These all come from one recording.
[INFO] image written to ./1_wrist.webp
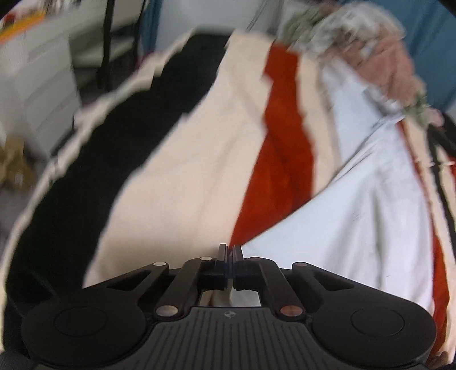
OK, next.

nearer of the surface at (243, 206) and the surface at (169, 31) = surface at (243, 206)
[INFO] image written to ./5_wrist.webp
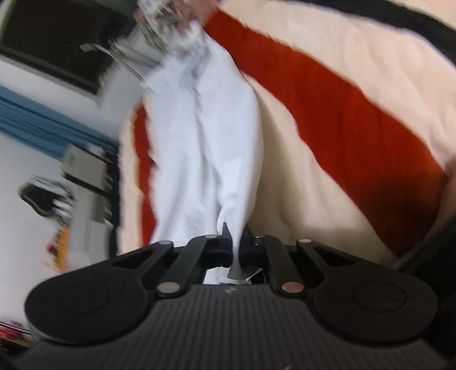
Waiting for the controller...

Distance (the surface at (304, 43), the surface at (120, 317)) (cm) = 37
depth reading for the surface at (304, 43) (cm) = 27
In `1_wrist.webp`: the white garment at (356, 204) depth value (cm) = 23
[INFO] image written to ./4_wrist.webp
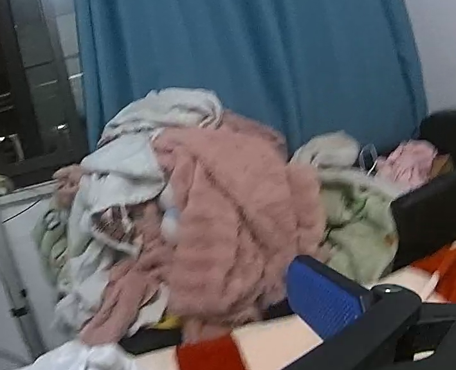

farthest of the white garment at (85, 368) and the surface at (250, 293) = surface at (250, 293)
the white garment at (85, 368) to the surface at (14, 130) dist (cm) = 146
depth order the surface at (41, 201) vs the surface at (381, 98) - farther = surface at (381, 98)
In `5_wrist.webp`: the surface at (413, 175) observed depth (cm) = 13
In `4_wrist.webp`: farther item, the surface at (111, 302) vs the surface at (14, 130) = surface at (14, 130)
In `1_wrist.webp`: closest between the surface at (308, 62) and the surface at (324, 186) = surface at (324, 186)
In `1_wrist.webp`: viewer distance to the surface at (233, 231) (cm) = 19
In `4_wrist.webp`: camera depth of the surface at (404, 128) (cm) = 198
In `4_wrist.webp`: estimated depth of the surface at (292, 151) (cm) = 179
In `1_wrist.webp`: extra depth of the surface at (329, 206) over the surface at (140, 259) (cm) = 7
